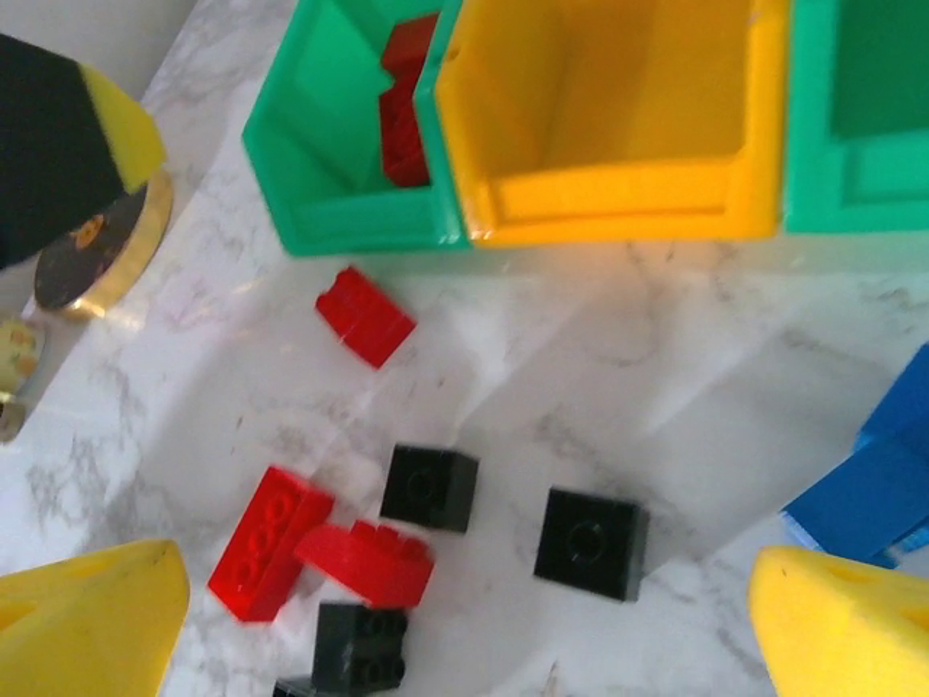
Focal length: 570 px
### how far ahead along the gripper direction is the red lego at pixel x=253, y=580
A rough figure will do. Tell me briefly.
Approx. 12 centimeters.

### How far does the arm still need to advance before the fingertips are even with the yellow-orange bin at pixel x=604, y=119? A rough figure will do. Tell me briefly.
23 centimeters in the pointing direction.

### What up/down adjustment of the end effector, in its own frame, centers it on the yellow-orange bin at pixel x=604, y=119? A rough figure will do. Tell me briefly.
Move the gripper 6 centimeters up.

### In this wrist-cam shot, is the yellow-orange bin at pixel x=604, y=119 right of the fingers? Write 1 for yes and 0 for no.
1

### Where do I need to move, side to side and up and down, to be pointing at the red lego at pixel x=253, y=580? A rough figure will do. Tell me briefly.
Translate 10 centimeters to the left and 13 centimeters down.

